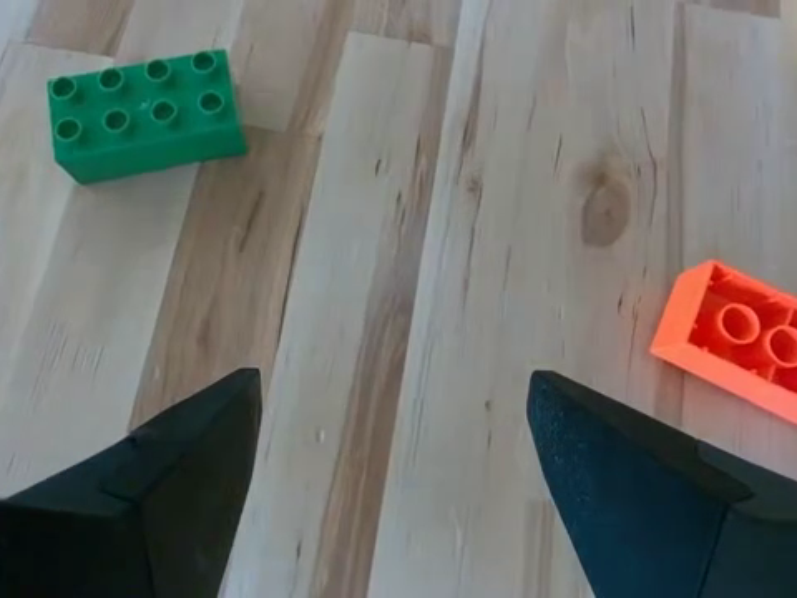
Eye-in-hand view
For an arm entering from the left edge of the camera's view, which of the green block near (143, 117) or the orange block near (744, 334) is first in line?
the green block
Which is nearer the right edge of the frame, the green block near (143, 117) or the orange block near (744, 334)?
the orange block
